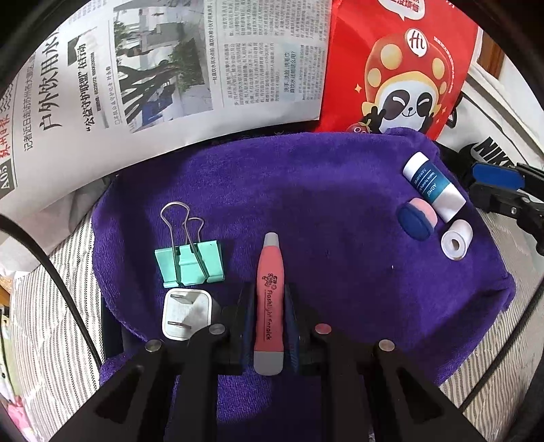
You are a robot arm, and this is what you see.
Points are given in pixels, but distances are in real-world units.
point-to-point distance point column 413, row 311–point column 388, row 325:
26mm
point-to-point distance point column 216, row 180–point column 136, row 340:
127mm
point-to-point distance point column 97, row 247–point column 104, row 335:
57mm
point column 413, row 311 camera depth:
120mm
